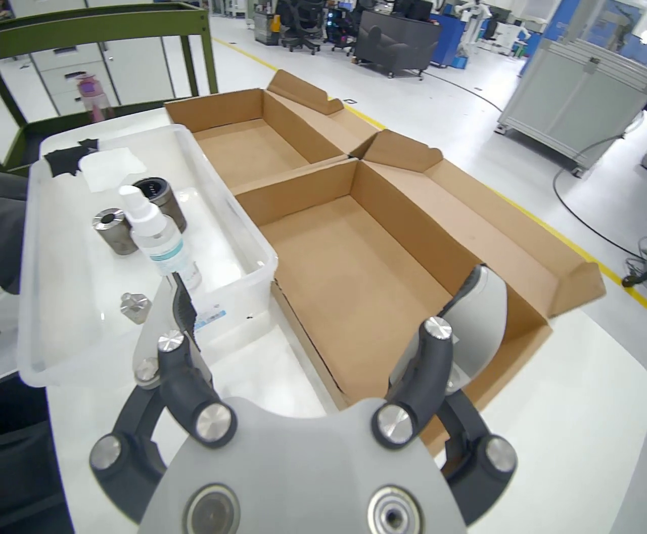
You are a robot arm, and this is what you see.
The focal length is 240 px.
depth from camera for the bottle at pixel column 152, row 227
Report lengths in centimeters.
Estimated at 21.8 centimeters.
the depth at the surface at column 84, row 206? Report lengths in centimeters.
It's roughly 34.2 centimeters from the lens.
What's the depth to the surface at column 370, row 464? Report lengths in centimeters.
Estimated at 5.1 centimeters.
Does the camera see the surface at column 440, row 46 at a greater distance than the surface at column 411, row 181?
Yes
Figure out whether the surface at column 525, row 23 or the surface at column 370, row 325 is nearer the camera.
The surface at column 370, row 325 is nearer.
